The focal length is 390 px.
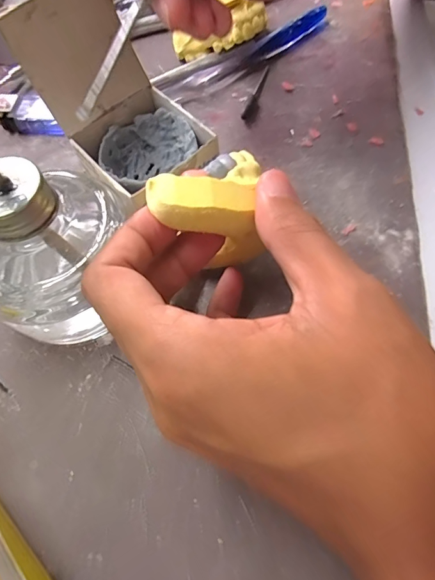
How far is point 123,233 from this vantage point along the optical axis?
0.134 metres

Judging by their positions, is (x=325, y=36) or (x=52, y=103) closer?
(x=52, y=103)

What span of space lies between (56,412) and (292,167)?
0.177 m

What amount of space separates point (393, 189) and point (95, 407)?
18.8cm

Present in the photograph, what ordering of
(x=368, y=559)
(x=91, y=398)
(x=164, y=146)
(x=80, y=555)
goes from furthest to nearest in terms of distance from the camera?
(x=164, y=146) → (x=91, y=398) → (x=80, y=555) → (x=368, y=559)

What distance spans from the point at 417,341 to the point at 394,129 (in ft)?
0.587

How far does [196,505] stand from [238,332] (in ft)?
0.282

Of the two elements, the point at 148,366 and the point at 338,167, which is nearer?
the point at 148,366

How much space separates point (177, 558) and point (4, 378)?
0.111m

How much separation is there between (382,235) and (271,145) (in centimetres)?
8.6

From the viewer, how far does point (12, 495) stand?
15.6 centimetres

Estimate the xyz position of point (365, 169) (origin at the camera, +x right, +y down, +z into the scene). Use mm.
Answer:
(84, -67, 218)

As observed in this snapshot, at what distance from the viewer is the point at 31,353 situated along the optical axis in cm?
18.6

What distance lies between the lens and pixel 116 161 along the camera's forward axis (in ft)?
0.719

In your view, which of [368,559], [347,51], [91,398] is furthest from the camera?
[347,51]

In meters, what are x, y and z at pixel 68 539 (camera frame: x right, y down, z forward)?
(-0.058, 0.098, 0.147)

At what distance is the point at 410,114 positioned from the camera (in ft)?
0.799

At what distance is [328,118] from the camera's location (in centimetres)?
24.0

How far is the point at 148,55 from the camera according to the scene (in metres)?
0.296

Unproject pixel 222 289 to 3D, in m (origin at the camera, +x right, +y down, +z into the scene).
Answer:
(0.003, 0.000, 0.176)

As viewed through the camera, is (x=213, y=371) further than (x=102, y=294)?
No

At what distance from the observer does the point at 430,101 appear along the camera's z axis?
0.786ft

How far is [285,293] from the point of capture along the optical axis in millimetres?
187
